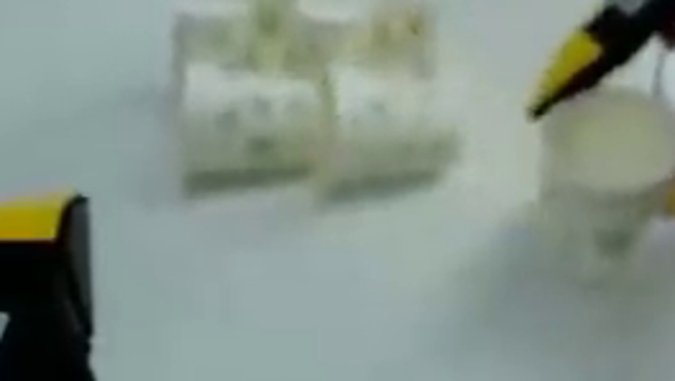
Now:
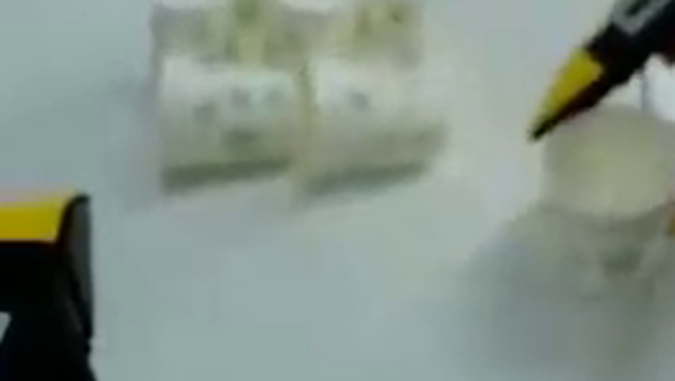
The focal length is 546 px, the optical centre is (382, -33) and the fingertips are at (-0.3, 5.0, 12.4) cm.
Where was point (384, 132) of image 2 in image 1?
[401, 142]
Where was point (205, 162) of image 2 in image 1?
[226, 168]
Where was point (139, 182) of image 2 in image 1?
[160, 187]
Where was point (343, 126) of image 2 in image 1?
[362, 135]
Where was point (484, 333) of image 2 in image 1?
[491, 331]
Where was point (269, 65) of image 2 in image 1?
[290, 74]
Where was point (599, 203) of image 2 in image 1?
[599, 181]
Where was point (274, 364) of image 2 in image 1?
[289, 362]
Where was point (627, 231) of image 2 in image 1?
[628, 207]
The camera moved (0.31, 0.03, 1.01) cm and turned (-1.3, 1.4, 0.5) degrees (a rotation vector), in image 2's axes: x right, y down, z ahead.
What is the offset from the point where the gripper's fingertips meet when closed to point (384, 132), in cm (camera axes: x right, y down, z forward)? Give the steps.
In image 1: (401, 142)
Lens distortion: small
Without the rotation = (401, 142) rotated by (1.3, -1.4, -0.5) degrees = (389, 128)
Parallax in x = 389 - 384 = 5 px, too small to triangulate
Depth: about 29.7 cm
Right of the camera: about 0.1 cm
Down from the camera: about 9.3 cm
From the fingertips = (right, down, depth) - fingertips = (0.1, 9.3, 29.7) - (-0.3, 5.0, 12.4) = (0.4, 4.3, 17.3) cm
Between the fingers? no
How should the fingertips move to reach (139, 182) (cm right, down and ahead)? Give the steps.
In image 1: (160, 187)
Lens distortion: too large to triangulate
Depth: about 28.8 cm
Right of the camera: about -14.7 cm
Down from the camera: about 13.1 cm
From the fingertips = (right, down, depth) - fingertips = (-14.7, 13.1, 28.8) - (-0.3, 5.0, 12.4) = (-14.4, 8.1, 16.4) cm
Between the fingers? no
